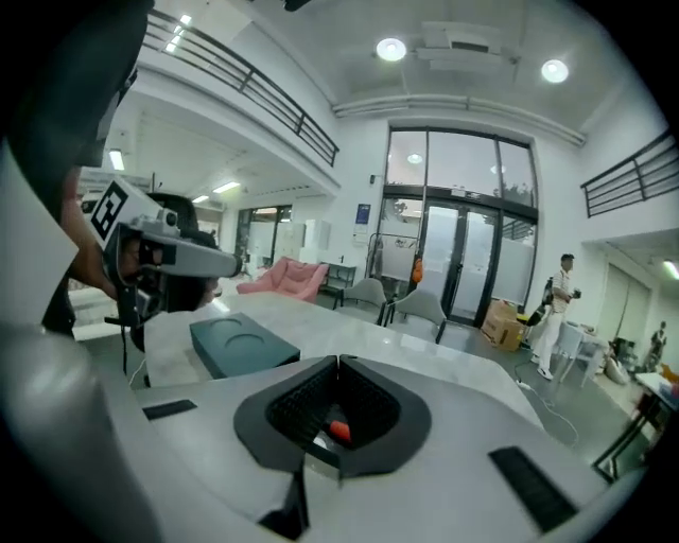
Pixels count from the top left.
* **sensor-to-spot at (x=372, y=241) distance:** 3.40 m
* **the teal lid at (x=239, y=346) z distance from camera:** 0.29 m
* **farther item, the spot at (x=456, y=210) vs the spot at (x=452, y=339):** the spot at (x=456, y=210)
* **estimated depth of the spot at (x=349, y=256):** 3.63 m
* **the spot at (x=323, y=322) vs the spot at (x=453, y=243) nearer:** the spot at (x=323, y=322)
* **estimated depth of the spot at (x=384, y=233):** 3.46 m
* **estimated 3D distance, the spot at (x=349, y=256) to the teal lid at (x=239, y=346):** 3.43 m
